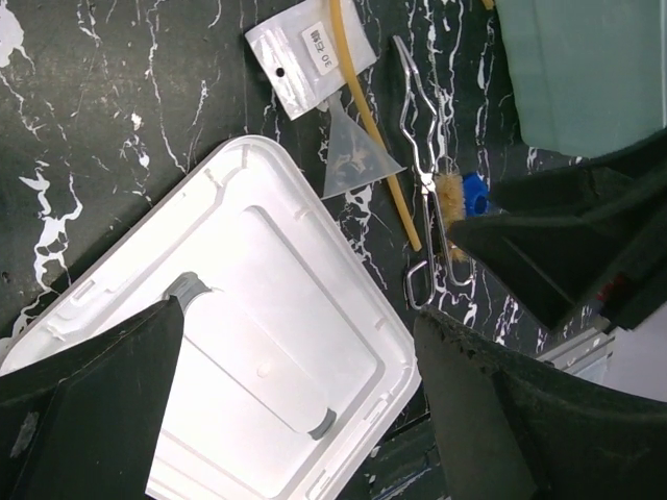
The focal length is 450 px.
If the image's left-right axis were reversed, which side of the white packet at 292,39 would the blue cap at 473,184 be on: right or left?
Left

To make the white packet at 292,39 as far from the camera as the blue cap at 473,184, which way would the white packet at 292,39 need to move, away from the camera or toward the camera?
Away from the camera

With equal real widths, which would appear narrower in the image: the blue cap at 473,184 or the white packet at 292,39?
The blue cap

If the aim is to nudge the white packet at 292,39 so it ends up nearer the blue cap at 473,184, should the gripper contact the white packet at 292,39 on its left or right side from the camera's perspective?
Left

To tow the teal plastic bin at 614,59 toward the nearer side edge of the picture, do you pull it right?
Yes

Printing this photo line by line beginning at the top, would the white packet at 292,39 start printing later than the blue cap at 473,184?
No

